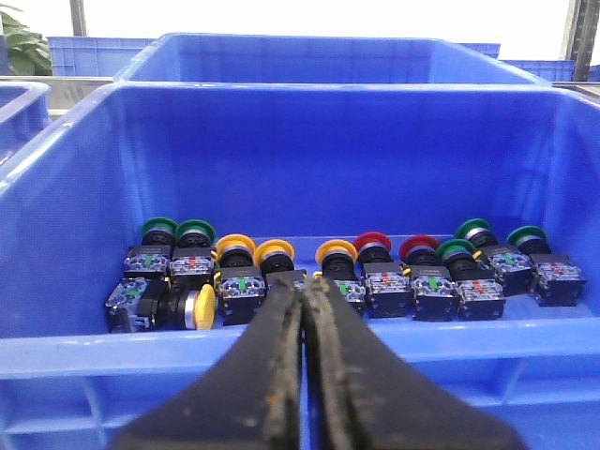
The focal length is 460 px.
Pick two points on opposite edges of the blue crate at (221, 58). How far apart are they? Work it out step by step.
True size ≈ 43.6 cm
Edges: (136, 57), (496, 61)
Apparent size = √((496 - 136)² + (61 - 57)²) = 360 px
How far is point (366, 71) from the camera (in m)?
0.726
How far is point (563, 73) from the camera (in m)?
1.646
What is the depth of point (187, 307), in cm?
34.7
